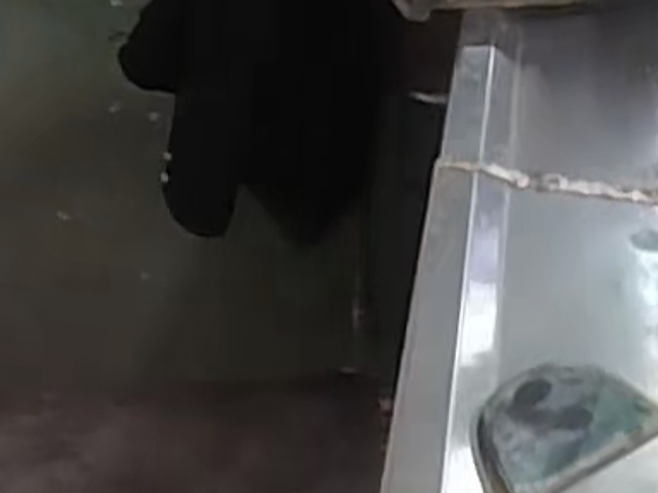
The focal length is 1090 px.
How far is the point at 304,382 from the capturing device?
4.183ft

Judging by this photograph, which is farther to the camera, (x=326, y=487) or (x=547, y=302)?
(x=326, y=487)

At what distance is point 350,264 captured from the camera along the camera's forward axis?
1.619 meters

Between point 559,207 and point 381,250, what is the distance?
956 mm

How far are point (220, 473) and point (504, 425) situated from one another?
789 mm

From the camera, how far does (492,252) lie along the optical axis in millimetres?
634

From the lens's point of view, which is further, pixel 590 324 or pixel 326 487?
pixel 326 487

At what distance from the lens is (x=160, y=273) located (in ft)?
5.644

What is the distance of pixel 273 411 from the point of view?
1.245 m

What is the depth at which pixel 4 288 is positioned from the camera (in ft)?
5.902

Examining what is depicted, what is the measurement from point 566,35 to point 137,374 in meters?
1.113

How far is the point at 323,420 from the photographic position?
3.996 feet

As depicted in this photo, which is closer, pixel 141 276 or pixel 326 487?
pixel 326 487

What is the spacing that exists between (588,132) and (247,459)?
2.084 feet

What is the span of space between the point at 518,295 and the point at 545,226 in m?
0.043

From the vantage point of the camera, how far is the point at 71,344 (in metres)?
1.795

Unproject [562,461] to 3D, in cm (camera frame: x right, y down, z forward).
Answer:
(9.8, 9.1, 45.5)

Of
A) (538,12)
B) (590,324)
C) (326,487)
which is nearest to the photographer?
(590,324)

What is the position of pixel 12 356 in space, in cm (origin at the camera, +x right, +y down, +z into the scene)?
(-49.2, 17.4, 182.3)

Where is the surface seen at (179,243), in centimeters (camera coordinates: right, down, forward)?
(-22.3, -0.4, 171.2)

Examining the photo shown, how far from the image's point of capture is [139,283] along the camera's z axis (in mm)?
1743

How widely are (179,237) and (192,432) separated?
0.513 m

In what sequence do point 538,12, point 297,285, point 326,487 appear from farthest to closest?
point 297,285 > point 326,487 > point 538,12
